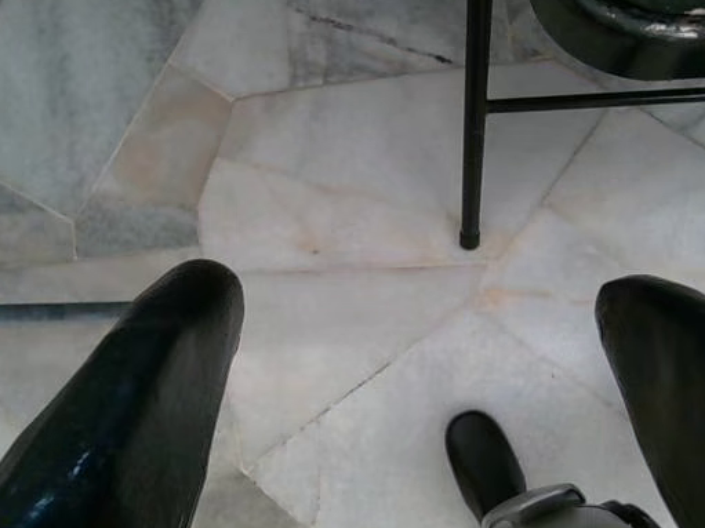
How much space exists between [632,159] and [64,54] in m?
0.767

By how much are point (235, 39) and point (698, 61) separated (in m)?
0.622

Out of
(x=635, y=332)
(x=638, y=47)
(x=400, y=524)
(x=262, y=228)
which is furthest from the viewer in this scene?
(x=262, y=228)

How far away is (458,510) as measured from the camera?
0.609m

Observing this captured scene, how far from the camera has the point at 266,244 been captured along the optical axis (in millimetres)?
697

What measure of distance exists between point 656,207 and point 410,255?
29.3cm

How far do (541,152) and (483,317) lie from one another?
21.2cm

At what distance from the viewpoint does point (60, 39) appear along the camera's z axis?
799 millimetres

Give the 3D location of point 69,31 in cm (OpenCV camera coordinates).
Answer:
(-39.5, -32.7, 79.8)

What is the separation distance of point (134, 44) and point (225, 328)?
79.7cm

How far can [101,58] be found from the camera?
78.0 centimetres

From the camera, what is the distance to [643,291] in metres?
0.088

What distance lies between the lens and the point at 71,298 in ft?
2.390

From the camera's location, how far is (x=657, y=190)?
0.635 meters

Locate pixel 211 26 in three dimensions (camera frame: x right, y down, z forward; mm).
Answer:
(-188, -319, 759)

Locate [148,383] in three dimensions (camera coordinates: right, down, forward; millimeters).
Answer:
(-23, 14, 65)

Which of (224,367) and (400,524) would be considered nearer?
(224,367)

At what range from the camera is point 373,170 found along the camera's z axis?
691 millimetres

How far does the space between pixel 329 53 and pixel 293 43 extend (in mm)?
51

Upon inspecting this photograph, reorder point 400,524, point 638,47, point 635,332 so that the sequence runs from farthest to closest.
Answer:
point 400,524 > point 638,47 > point 635,332

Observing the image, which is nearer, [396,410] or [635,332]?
[635,332]

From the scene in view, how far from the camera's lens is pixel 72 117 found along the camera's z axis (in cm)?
77.2

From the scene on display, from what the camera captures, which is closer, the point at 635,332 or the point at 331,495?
the point at 635,332
